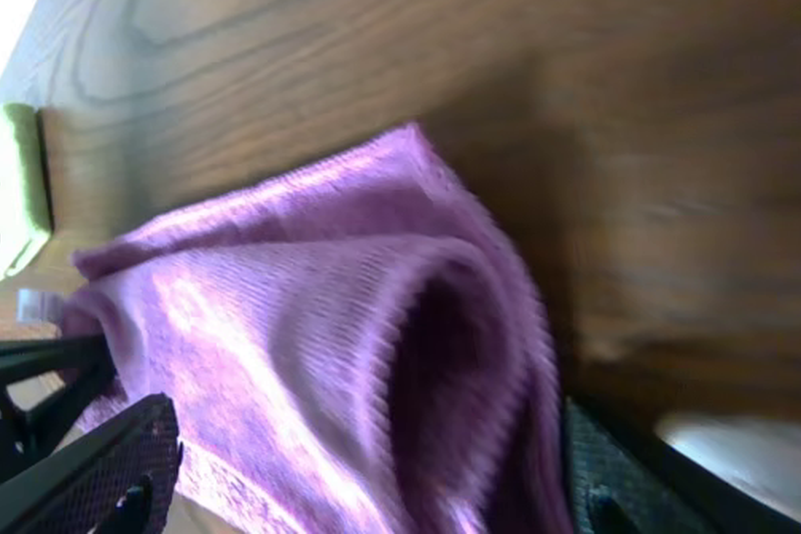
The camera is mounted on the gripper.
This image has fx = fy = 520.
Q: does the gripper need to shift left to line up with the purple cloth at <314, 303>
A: Yes.
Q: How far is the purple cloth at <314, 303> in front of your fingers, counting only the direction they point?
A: 2.6 cm more.
